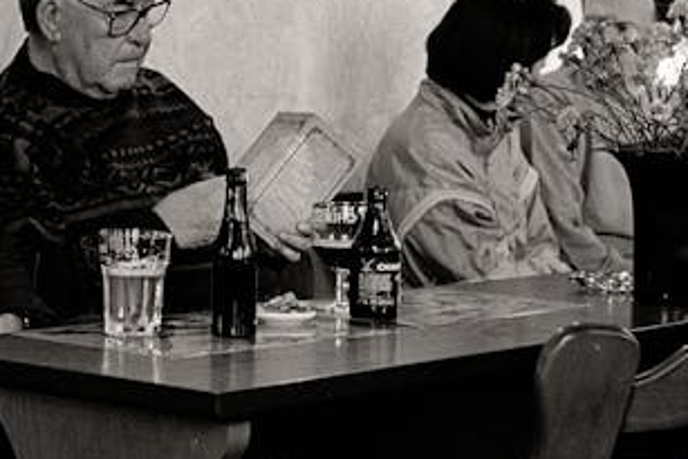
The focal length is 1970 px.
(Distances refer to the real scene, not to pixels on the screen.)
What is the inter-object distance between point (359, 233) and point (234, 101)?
1592 mm

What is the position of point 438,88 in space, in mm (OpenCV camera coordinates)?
(211, -316, 4403)

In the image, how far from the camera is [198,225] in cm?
378

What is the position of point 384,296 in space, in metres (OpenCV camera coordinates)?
(0.06, 0.10, 3.00)

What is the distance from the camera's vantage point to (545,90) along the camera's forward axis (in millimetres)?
3558

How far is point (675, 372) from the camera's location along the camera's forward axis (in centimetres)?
245

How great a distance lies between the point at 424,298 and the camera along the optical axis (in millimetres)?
3389

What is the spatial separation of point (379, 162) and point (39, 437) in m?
1.93

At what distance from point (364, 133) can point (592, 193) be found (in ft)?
1.99

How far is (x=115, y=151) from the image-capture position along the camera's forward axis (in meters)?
3.81

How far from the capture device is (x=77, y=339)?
8.99 feet

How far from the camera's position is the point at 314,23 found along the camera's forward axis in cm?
479

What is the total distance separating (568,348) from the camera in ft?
7.48

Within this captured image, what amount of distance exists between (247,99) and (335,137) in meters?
0.88

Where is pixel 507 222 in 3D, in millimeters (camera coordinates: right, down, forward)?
(363, -15, 4378)

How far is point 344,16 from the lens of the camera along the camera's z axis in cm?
487

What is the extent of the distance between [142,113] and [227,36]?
0.69 m
